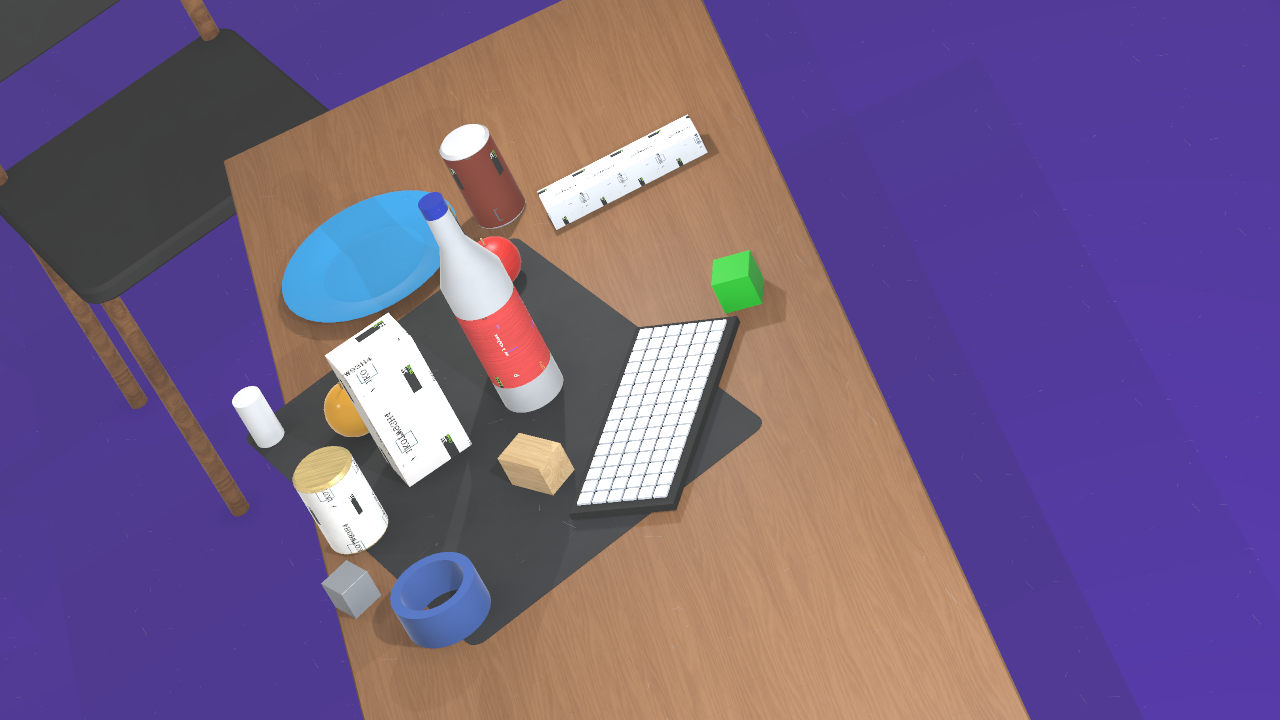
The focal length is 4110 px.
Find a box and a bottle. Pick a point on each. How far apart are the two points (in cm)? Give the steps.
Box: at (398, 399), depth ~ 470.3 cm
Bottle: at (492, 314), depth ~ 469.1 cm
Difference across the image ~ 14.5 cm
Depth difference = 470.3 - 469.1 = 1.2 cm
Straight-line distance = sqrt(difference across the image**2 + depth difference**2) = sqrt(14.5**2 + 1.2**2) = 14.5 cm
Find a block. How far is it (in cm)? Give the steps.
Position in the image: (737, 281)
Edges: (730, 255), (744, 308)
Apparent size = sqrt((744 - 730)**2 + (308 - 255)**2) = 55 px
Actual size ~ 6.4 cm
Depth = focal length * actual size / apparent size = 4110 * 6.4 / 55 = 478.3 cm
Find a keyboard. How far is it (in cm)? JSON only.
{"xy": [655, 418], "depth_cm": 465.6}
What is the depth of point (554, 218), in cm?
501.7
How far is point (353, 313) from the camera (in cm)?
503.7
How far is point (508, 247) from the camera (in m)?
4.953
